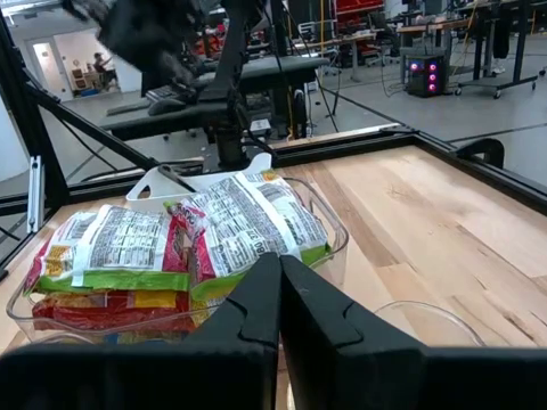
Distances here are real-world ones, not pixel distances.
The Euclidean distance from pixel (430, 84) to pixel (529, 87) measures one hundred twenty centimetres.
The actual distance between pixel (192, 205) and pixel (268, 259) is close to twenty-three centimetres.
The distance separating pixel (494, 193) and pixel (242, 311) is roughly fifty-seven centimetres.
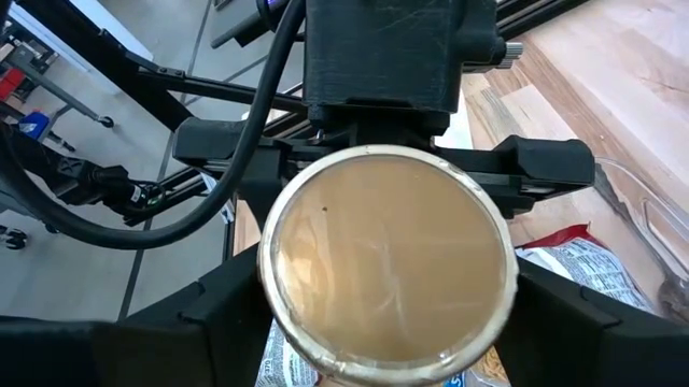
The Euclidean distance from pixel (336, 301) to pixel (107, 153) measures three hundred eighty-three centimetres.
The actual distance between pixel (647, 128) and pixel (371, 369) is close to forty-five centimetres.
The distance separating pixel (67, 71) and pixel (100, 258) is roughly three hundred twenty-six centimetres.
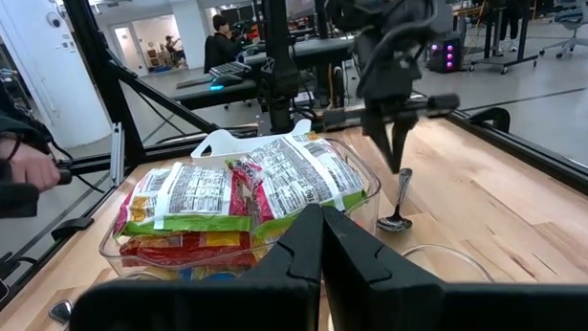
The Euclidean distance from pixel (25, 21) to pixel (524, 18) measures six hundred thirty-seven centimetres.
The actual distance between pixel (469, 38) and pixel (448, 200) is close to five hundred seventy-four centimetres.
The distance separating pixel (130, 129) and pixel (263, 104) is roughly thirty-one centimetres.
